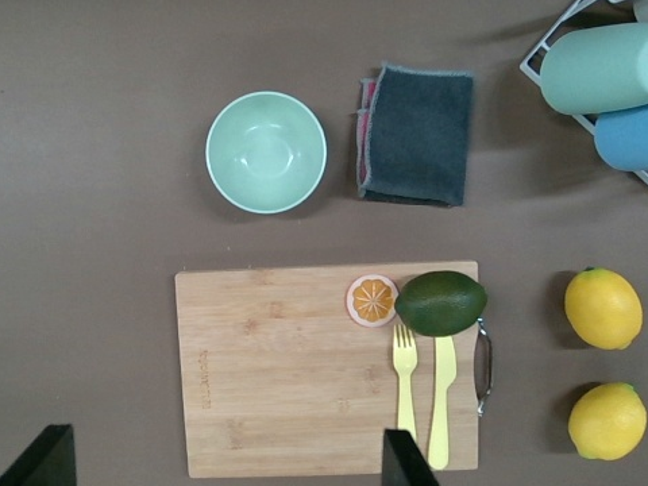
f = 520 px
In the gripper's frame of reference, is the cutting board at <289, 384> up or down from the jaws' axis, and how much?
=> Down: 13.7 cm
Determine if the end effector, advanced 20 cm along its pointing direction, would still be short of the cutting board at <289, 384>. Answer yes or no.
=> Yes
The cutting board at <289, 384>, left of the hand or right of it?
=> Right!
